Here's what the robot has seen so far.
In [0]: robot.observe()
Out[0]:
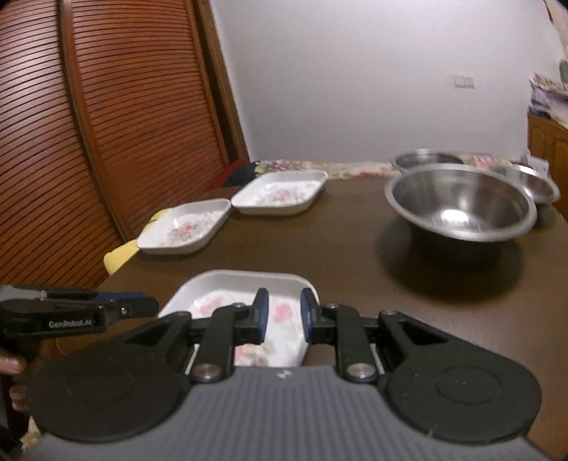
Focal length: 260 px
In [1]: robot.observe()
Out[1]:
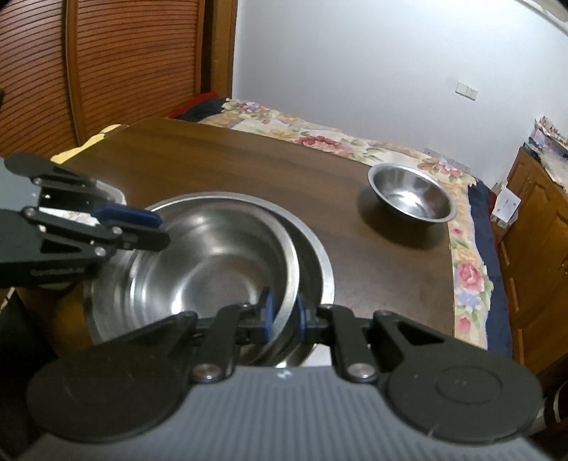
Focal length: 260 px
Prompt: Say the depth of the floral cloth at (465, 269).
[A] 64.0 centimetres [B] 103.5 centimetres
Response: [A] 64.0 centimetres

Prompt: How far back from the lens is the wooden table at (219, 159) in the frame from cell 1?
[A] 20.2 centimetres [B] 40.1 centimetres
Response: [B] 40.1 centimetres

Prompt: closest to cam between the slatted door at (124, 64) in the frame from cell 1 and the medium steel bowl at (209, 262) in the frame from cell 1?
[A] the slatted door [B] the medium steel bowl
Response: [B] the medium steel bowl

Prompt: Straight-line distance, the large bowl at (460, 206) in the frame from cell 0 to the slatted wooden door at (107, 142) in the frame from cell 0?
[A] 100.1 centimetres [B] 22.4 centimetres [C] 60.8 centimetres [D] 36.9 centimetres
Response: [A] 100.1 centimetres

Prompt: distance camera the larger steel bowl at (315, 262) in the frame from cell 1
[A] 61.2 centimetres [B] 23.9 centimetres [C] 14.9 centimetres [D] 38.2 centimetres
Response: [C] 14.9 centimetres

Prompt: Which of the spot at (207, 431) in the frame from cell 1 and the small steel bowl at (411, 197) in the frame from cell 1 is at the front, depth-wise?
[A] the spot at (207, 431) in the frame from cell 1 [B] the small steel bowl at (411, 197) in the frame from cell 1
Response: [A] the spot at (207, 431) in the frame from cell 1

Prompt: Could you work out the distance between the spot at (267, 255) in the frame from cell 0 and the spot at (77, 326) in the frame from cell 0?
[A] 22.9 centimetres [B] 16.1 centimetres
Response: [A] 22.9 centimetres

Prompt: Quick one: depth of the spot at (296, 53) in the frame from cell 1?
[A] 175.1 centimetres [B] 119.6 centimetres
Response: [A] 175.1 centimetres

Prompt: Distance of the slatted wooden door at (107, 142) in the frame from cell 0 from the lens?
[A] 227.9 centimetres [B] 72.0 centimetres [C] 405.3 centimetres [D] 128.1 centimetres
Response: [B] 72.0 centimetres

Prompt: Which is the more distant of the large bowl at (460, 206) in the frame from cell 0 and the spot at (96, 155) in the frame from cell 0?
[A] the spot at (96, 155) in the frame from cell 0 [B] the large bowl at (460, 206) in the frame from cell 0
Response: [A] the spot at (96, 155) in the frame from cell 0

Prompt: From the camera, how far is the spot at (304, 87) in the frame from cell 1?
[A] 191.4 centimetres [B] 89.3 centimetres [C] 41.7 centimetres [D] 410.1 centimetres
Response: [A] 191.4 centimetres

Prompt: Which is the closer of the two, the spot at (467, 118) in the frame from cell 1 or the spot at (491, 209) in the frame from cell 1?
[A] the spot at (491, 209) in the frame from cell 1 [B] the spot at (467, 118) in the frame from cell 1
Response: [A] the spot at (491, 209) in the frame from cell 1

